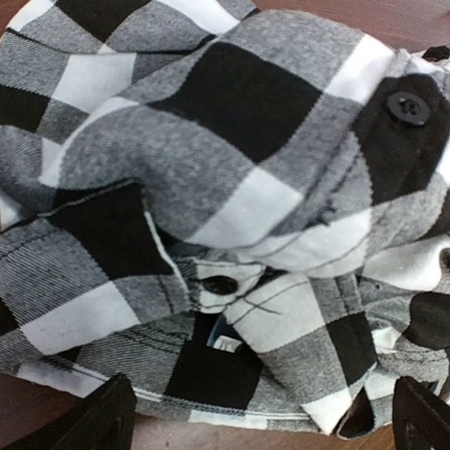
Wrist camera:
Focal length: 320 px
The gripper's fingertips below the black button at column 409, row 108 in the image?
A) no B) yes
B) yes
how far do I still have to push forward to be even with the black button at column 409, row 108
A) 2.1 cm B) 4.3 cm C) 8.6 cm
A) 2.1 cm
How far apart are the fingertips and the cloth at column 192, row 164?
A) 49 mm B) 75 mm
B) 75 mm
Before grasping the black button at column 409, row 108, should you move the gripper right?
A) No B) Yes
B) Yes
